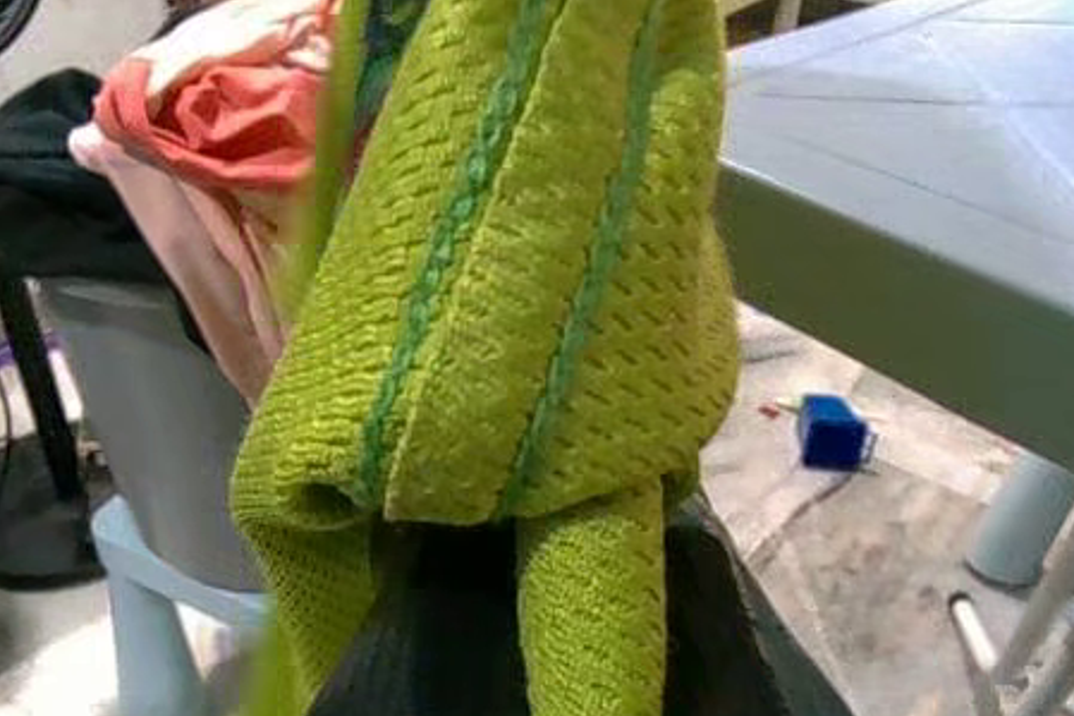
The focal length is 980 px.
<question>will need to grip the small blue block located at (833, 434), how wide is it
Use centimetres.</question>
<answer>approximately 9.3 centimetres</answer>
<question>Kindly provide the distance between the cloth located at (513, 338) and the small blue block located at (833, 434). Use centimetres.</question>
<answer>approximately 134.7 centimetres</answer>
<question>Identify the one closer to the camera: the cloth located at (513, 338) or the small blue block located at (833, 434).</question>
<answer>the cloth</answer>
